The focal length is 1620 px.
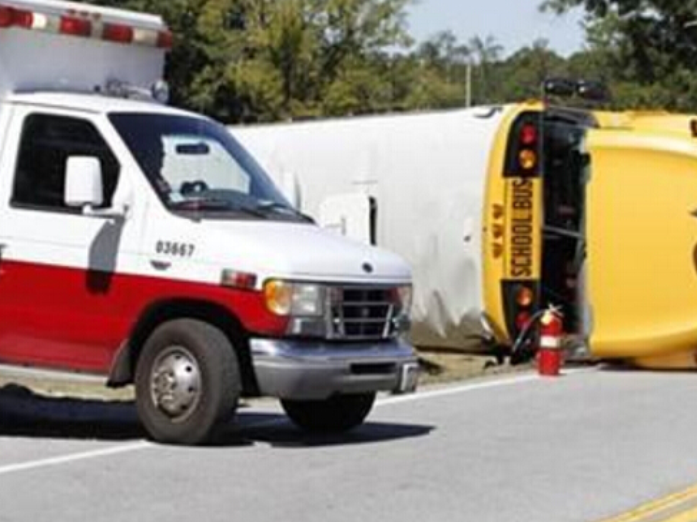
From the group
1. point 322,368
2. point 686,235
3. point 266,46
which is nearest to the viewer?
point 322,368

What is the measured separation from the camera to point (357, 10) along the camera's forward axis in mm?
57188

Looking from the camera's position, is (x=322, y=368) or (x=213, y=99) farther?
(x=213, y=99)

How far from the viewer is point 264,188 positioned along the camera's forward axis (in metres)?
12.1

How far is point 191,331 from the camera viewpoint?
10953 mm

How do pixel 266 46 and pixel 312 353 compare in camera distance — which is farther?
pixel 266 46

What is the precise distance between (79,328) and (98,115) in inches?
59.5

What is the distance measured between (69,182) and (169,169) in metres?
0.83

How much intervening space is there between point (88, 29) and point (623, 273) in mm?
7997

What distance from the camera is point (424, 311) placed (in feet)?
63.4

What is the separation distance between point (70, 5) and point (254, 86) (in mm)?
45089

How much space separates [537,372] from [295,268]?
763cm

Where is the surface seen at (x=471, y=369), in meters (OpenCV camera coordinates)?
(1.44, 1.27, 18.86)

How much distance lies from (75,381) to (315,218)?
8.03 metres

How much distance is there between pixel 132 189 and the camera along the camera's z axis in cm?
1121

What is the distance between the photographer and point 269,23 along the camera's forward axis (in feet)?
187

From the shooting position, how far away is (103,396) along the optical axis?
47.8ft

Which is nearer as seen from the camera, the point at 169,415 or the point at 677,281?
the point at 169,415

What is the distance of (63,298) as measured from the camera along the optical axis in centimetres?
1135

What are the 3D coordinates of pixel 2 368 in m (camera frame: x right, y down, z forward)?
(-2.47, 0.77, 11.60)

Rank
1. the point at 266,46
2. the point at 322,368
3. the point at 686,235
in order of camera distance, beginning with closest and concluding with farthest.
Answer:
the point at 322,368
the point at 686,235
the point at 266,46

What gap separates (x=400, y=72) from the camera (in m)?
62.3

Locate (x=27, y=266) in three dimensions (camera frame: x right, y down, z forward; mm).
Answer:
(-2260, 40, 11434)
